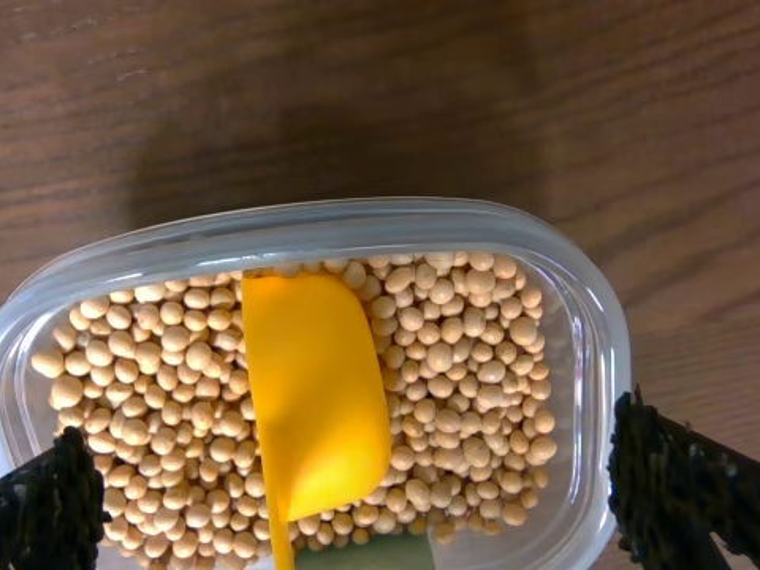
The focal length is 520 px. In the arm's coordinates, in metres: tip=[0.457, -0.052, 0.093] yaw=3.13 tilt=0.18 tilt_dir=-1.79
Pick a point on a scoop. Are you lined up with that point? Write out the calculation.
Scoop: at (312, 357)
Going straight down, the gripper lands at: (331, 382)
Gap right in the image: about -0.005 m
Gap up in the image: about 0.007 m
Image right, in the arm's axes = (cos(yaw), sin(yaw)) = (cos(3.13), sin(3.13)) = (-1.000, 0.012)
Image up, in the arm's axes = (-sin(yaw), cos(yaw)) = (-0.012, -1.000)
Move = gap right * image right + gap up * image up = -0.005 * (-1.000, 0.012) + 0.007 * (-0.012, -1.000) = (0.005, -0.007) m
Goal = tip + move = (0.457, -0.052) + (0.005, -0.007) = (0.462, -0.059) m
Length of the move = sqrt(0.005^2 + (-0.007)^2) = 0.009 m
Lined up (within 0.02 m)? 0.009 < 0.02, so yes
